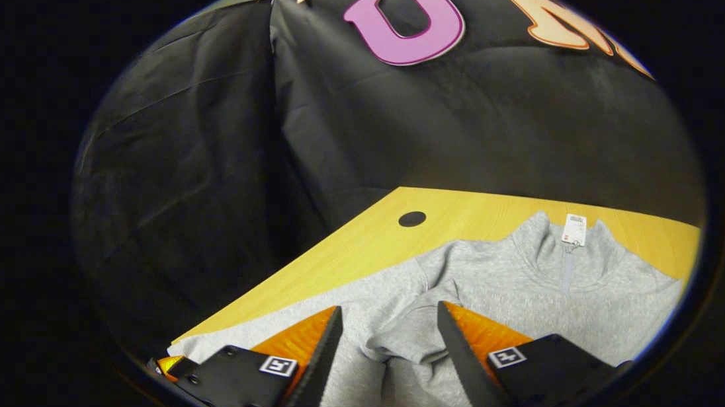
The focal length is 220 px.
foreground pick, the sweater located at (524, 295) vs the tabletop located at (373, 242) ... The sweater
point (383, 355) camera distance ... 15 centimeters
point (360, 259) to the tabletop located at (373, 242) straight line ... 5 centimeters
more distant: point (292, 287) or point (516, 248) ... Point (292, 287)
farther one between point (551, 115) and point (548, 293) ... Point (551, 115)
